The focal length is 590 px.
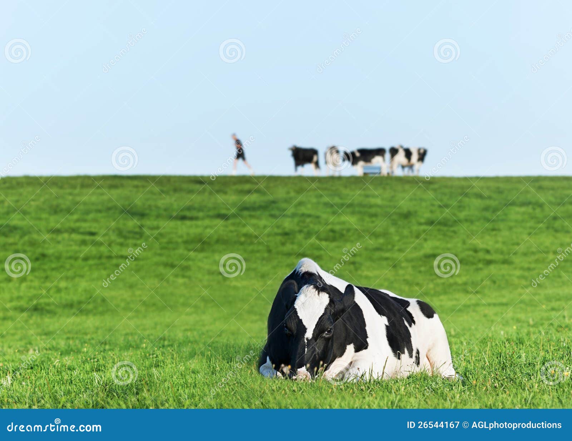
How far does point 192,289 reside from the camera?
993 inches

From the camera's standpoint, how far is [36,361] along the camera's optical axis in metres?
11.5

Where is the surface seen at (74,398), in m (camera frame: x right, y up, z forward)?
(-2.36, -1.98, 6.54)

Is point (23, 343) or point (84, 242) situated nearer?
point (23, 343)

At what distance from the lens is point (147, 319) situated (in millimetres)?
21531

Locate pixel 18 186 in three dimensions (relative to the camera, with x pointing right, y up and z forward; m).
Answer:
(-17.47, 2.24, 38.47)

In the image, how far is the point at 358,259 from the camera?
28781 millimetres

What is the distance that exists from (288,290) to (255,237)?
949 inches

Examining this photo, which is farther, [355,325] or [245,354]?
[245,354]

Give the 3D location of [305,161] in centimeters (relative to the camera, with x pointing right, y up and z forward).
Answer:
(158, 471, 4672)

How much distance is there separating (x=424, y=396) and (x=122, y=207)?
3113 centimetres

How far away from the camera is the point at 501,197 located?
3791cm

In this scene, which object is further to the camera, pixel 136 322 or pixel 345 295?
pixel 136 322

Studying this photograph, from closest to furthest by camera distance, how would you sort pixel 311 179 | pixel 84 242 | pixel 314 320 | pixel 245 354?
pixel 314 320, pixel 245 354, pixel 84 242, pixel 311 179

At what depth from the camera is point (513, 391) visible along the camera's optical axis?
6332 millimetres

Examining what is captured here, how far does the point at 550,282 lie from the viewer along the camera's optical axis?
26.5 meters

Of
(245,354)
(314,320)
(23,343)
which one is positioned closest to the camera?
(314,320)

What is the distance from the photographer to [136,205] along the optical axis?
35281 mm

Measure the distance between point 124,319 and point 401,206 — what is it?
19.7 meters

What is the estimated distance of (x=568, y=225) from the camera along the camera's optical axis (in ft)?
108

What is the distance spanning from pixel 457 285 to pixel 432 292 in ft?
5.95

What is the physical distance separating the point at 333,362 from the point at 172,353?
541cm

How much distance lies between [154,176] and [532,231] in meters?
26.2
